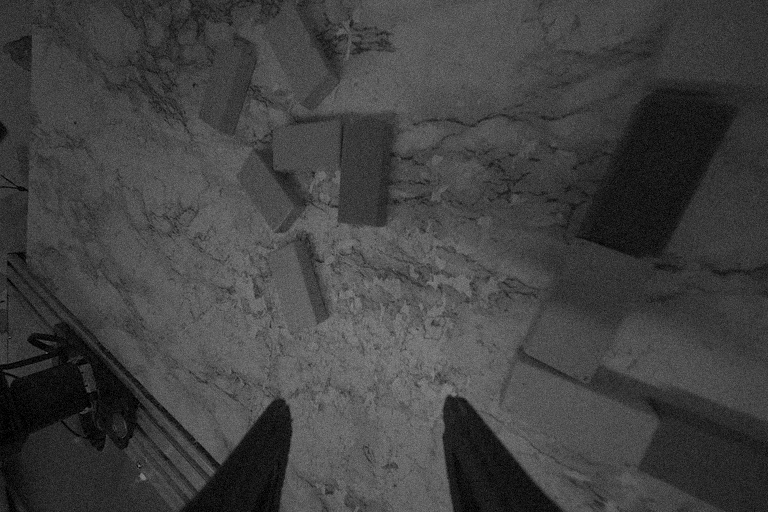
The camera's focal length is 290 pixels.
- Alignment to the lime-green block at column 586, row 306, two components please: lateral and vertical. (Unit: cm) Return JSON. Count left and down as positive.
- {"left_cm": -10.8, "down_cm": -0.5}
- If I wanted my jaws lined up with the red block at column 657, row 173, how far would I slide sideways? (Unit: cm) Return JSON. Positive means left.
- {"left_cm": -12.7}
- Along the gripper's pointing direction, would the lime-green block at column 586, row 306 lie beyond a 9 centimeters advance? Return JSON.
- {"estimate": false}
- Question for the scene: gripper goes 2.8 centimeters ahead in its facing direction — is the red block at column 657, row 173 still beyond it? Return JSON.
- {"estimate": true}
